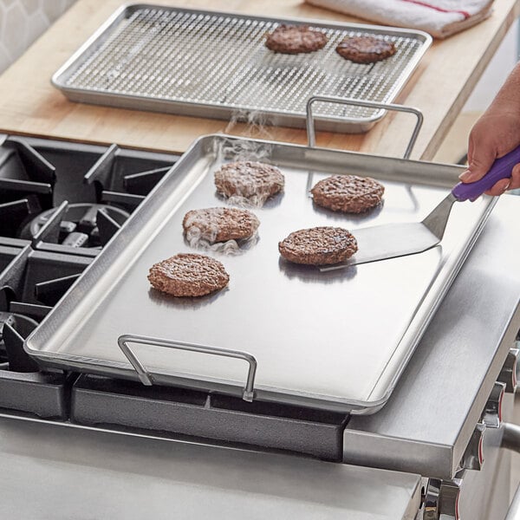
1. What's the physical length of the browned burger patty at (188, 276) (metres)? Roughly is fine. Use a full sentence.
The longest side of the browned burger patty at (188, 276) is approximately 0.1 m.
2. Distance from the browned burger patty at (188, 276) to the griddle wire handle loop at (190, 347) (metres)? Roughly is fine. Use a full sentence.
The real-world distance between the griddle wire handle loop at (190, 347) and the browned burger patty at (188, 276) is approximately 0.2 m.
3. which is nearer, the griddle wire handle loop at (190, 347) or the spatula blade
Use a full sentence.
Of the griddle wire handle loop at (190, 347) and the spatula blade, the lower depth value goes to the griddle wire handle loop.
4. Give me the depth of the browned burger patty at (188, 276). Measure in metres. Roughly is fine. Use a full sentence.
The browned burger patty at (188, 276) lies at roughly 1.7 m from the camera.
